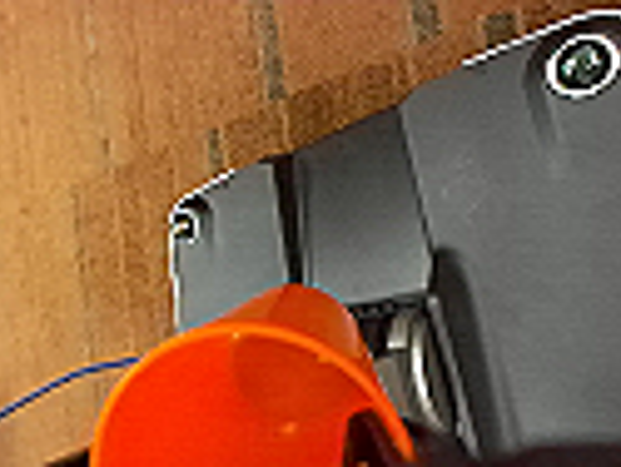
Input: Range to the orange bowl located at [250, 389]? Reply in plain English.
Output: 16.3 centimeters from the camera.
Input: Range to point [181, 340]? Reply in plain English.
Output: 12.4 centimeters from the camera.
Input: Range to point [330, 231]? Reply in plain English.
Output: 58.9 centimeters from the camera.
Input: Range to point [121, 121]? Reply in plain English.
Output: 118.6 centimeters from the camera.
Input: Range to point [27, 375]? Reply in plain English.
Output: 146.3 centimeters from the camera.
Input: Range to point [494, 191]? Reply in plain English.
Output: 44.2 centimeters from the camera.
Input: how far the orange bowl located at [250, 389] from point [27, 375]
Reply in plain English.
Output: That's roughly 163.2 centimeters.
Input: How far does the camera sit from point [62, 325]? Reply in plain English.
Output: The camera is 135.0 centimeters from point [62, 325].
